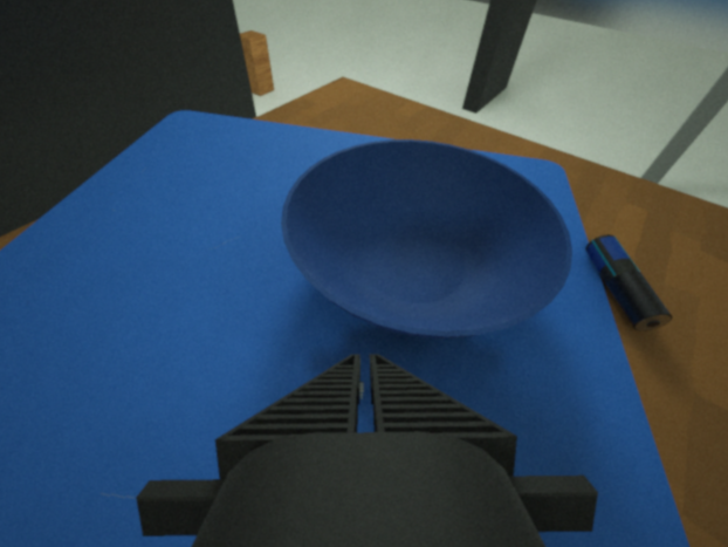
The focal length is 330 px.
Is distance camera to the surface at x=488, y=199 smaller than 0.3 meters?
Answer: Yes.
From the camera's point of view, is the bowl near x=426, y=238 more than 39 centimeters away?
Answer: No.
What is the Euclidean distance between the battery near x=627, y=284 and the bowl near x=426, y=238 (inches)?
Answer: About 5.4 inches, straight-line.
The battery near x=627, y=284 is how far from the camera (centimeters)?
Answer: That's 22.3 centimeters.
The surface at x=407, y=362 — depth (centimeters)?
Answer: Close to 20.0 centimeters.
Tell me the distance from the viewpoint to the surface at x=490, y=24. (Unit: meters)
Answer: Its depth is about 1.658 meters.
